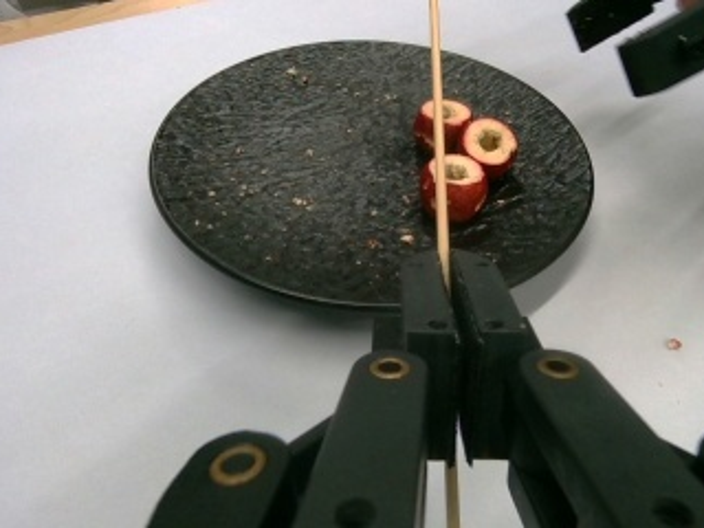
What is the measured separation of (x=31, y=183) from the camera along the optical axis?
0.802 feet

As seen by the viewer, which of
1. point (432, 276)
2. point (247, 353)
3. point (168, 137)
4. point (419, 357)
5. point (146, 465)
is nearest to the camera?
point (419, 357)

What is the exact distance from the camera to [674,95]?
12.20 inches

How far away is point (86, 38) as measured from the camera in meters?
0.34

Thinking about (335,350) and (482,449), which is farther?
(335,350)

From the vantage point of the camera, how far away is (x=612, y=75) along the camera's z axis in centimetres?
32.8

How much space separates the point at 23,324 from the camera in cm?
19.1

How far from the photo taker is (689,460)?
5.6 cm

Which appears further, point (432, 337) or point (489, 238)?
point (489, 238)

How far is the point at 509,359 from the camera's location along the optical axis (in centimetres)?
7.4

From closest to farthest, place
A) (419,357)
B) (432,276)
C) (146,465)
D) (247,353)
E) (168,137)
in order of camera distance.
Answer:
(419,357)
(432,276)
(146,465)
(247,353)
(168,137)

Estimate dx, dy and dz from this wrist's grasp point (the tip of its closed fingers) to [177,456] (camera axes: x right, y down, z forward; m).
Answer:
(-0.075, 0.054, 0.045)

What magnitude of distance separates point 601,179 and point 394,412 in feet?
0.79

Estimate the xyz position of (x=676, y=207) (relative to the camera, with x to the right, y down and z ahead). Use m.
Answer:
(0.170, -0.030, 0.235)

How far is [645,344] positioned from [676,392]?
0.071ft

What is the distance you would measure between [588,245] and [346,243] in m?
0.12

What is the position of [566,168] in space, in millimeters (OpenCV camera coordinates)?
(105, -47, 223)

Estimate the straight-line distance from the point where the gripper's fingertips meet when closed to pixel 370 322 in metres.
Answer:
0.08

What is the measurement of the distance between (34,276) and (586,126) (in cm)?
30.0

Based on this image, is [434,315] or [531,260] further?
[531,260]

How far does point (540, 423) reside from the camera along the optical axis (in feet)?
0.20

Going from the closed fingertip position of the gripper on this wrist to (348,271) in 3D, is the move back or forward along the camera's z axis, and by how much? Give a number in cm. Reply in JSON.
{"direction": "forward", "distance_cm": 7.3}

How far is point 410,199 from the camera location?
0.22 meters

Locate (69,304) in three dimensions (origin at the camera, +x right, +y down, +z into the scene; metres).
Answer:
(-0.110, 0.016, 0.197)

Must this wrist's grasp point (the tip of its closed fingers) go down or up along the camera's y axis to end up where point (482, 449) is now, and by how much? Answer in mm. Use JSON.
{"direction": "down", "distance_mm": 24}

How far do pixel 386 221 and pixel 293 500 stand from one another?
0.530 feet

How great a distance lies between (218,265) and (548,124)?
184mm
